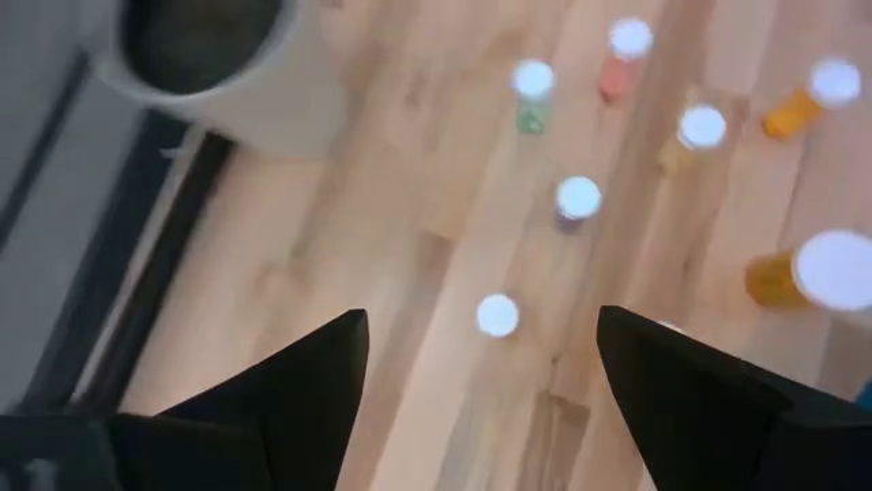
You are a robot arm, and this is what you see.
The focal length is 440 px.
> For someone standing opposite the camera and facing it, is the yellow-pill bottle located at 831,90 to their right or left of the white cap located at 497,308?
left
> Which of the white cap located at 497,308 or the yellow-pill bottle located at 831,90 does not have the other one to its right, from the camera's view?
the yellow-pill bottle
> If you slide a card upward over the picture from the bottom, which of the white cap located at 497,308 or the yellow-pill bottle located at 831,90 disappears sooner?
the white cap
